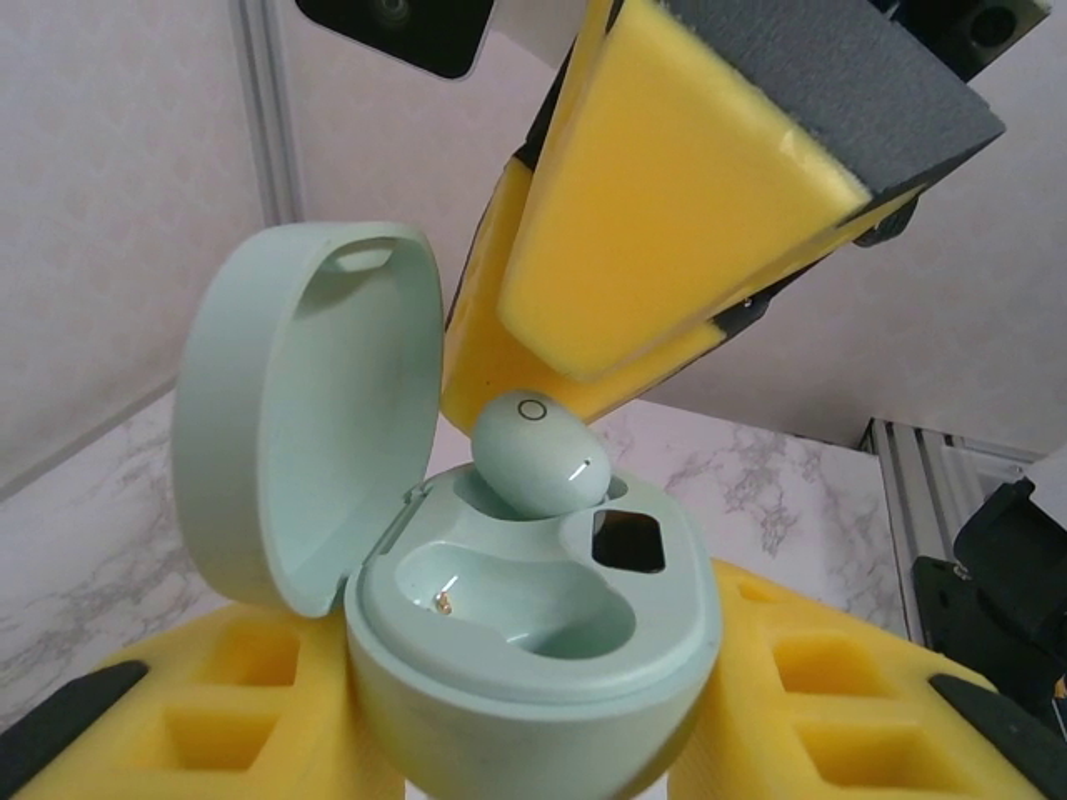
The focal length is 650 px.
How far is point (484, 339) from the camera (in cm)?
10.2
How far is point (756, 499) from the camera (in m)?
0.589
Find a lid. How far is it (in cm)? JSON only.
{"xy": [309, 382], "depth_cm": 7.3}
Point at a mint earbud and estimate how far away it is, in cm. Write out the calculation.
Location: (539, 457)
Edges: (487, 406), (588, 507)
Size in pixels = √((588 - 487)² + (507 - 406)²) = 143 px
True size ≈ 1.9 cm
Distance = focal length × true size / size in pixels = 650 × 1.9 / 143 = 8.6 cm
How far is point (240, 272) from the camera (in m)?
0.053
